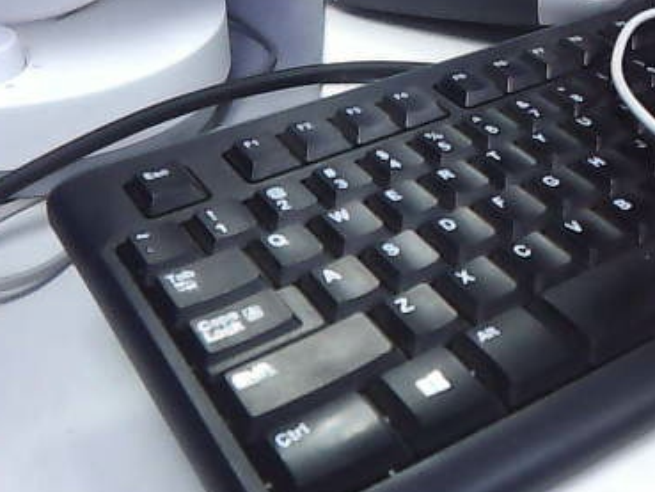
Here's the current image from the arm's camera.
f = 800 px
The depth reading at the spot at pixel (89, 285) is 22.1 centimeters.
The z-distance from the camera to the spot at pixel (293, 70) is 34.3 centimeters.
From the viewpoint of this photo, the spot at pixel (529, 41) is 30.8 centimeters away.
